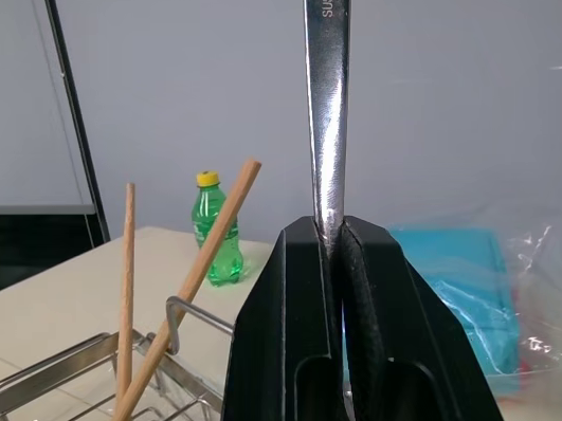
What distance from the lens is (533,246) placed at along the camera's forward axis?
1.326 feet

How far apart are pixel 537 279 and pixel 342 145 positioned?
0.349 metres

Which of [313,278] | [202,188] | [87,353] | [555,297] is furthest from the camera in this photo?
[202,188]

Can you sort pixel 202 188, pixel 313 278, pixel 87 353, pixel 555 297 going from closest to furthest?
pixel 313 278 → pixel 87 353 → pixel 555 297 → pixel 202 188

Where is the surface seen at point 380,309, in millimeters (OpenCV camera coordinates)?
(15, 15, 64)

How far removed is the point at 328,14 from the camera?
8.9 cm

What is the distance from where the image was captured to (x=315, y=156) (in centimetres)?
9.4

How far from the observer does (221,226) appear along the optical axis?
0.235 meters

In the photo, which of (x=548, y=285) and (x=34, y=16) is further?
(x=34, y=16)

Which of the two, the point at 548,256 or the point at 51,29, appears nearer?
the point at 548,256

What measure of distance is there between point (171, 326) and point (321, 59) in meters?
0.173

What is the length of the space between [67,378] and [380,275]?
0.741 feet

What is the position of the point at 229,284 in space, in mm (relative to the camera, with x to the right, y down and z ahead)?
(-74, 105, 598)

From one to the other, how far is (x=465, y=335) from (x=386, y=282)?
14 mm

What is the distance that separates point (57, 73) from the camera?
93.8 cm

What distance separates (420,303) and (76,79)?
1046 mm

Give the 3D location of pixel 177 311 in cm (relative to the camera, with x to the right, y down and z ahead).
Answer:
(-5.6, 5.5, 22.6)

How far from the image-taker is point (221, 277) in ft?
1.955

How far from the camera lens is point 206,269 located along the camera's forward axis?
231mm

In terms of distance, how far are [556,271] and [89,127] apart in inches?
37.31

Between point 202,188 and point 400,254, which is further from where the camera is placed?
point 202,188

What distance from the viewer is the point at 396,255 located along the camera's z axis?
0.074m

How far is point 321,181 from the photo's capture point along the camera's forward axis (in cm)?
9.4
